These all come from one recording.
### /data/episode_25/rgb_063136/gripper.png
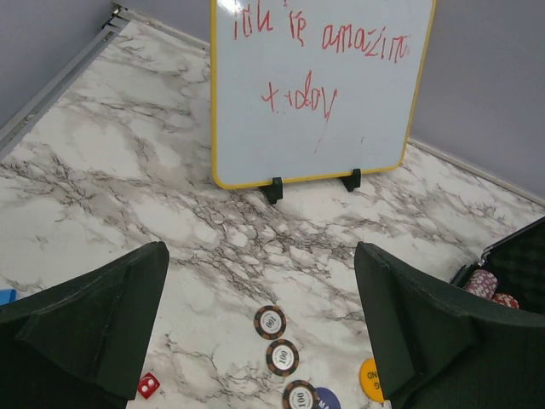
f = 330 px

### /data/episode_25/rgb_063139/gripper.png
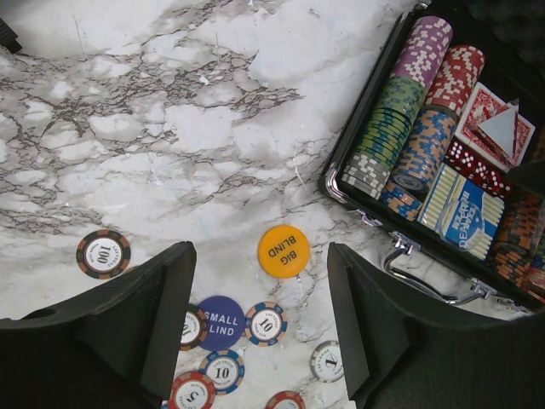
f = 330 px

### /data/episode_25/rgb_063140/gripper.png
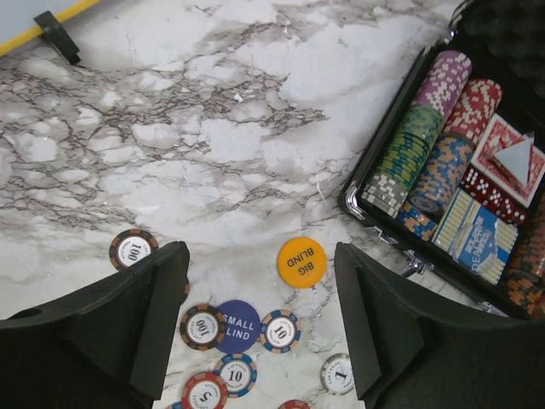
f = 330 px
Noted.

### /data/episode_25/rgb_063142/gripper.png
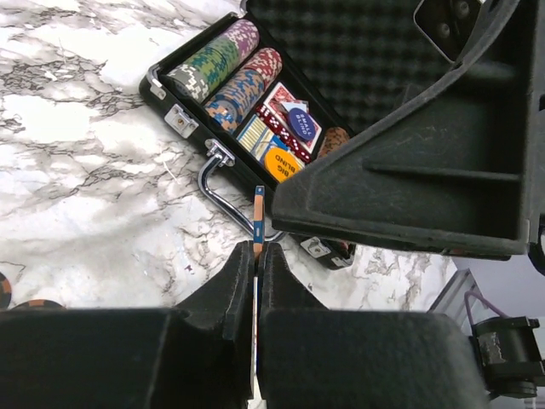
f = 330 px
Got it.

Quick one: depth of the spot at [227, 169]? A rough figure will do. I'd say 344 mm.
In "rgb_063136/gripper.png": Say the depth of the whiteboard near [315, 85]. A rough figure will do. It's 453 mm away.
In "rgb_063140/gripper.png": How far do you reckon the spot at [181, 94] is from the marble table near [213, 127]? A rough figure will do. My estimate is 41 mm.
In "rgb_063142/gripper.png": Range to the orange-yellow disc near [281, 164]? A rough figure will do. Roughly 366 mm from the viewpoint.
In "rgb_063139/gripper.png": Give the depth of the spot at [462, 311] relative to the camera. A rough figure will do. Maybe 74 mm.
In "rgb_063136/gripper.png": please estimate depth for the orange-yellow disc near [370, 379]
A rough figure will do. 405 mm from the camera.
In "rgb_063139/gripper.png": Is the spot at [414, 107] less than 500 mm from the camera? Yes
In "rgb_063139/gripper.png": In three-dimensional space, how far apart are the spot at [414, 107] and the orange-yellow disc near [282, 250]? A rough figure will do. Roughly 174 mm in a straight line.
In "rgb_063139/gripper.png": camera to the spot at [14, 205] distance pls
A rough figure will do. Its depth is about 252 mm.
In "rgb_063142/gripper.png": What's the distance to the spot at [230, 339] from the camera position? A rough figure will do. About 53 mm from the camera.
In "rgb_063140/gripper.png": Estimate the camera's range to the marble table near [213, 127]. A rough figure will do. Estimated at 309 mm.
